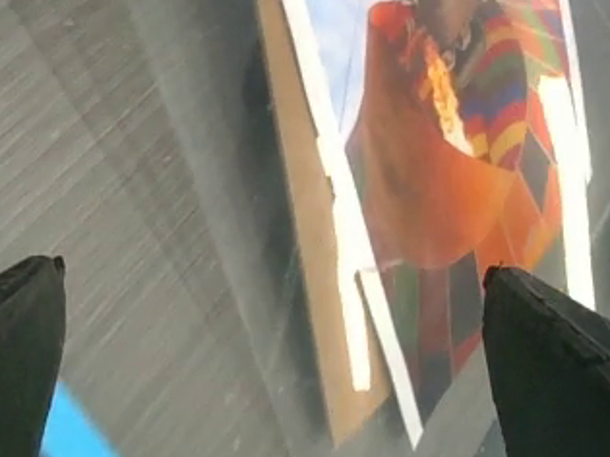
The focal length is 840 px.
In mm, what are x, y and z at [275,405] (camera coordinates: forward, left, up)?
(411, 14, -85)

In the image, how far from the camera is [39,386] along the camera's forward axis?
13.5 cm

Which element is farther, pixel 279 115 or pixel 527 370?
pixel 279 115

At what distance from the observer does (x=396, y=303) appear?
1.501 feet

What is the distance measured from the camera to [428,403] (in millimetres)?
505

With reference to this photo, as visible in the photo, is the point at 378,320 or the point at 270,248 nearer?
the point at 270,248

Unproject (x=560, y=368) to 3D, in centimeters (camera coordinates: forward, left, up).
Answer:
(10.8, -3.2, -1.8)

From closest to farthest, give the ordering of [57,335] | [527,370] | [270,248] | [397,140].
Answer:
[527,370], [57,335], [270,248], [397,140]

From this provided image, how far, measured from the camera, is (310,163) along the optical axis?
1.254 ft

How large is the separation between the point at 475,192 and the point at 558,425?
1.345ft

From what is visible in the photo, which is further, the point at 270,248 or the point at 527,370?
the point at 270,248

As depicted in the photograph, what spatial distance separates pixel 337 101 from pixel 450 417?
0.772ft

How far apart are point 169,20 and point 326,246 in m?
0.13

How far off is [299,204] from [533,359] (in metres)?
0.27

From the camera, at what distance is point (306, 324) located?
0.42 m

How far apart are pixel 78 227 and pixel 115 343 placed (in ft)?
0.17

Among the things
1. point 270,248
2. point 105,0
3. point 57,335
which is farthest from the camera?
point 270,248

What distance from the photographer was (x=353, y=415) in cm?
45.1

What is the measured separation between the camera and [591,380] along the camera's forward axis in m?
0.10

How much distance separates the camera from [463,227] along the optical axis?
0.51 metres

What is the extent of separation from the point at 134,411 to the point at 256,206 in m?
0.11

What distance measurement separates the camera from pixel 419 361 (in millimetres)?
488

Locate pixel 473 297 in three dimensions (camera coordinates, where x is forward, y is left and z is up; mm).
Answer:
(530, -105, -42)
